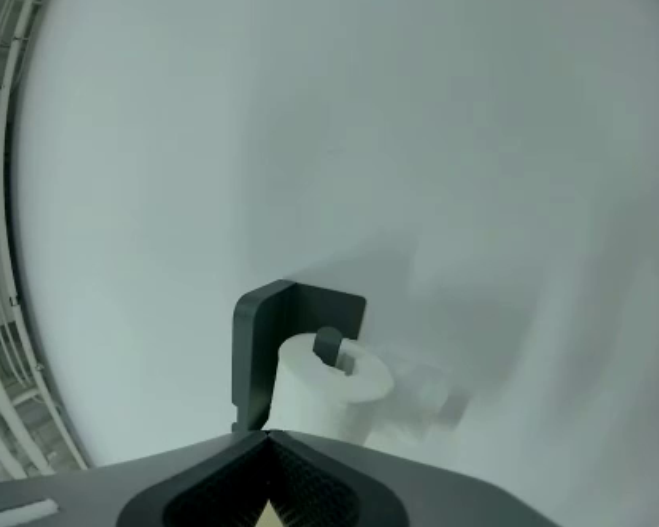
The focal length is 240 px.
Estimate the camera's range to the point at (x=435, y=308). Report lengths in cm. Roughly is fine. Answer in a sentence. By my estimate, the point at (x=435, y=308) is 22 cm from the camera.
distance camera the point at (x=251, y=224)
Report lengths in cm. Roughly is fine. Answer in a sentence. Looking through the camera, the point at (x=251, y=224) is about 23 cm away.
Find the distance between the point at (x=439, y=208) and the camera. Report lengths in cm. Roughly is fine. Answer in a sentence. The photo places the point at (x=439, y=208) at a depth of 21 cm.
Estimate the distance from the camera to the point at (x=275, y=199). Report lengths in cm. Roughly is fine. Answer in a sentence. The point at (x=275, y=199) sits 22 cm from the camera.
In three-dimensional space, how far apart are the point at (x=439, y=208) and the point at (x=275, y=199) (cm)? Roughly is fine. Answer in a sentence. The distance of the point at (x=439, y=208) from the point at (x=275, y=199) is about 14 cm.
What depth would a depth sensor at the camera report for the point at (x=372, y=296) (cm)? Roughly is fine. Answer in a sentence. From the viewpoint of this photo, the point at (x=372, y=296) is 23 cm away.
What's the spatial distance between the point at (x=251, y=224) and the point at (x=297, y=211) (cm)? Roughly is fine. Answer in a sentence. A straight line from the point at (x=251, y=224) to the point at (x=297, y=211) would be 5 cm long.
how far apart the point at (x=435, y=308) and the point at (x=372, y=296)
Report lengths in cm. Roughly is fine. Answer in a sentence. The point at (x=435, y=308) and the point at (x=372, y=296) are 6 cm apart.
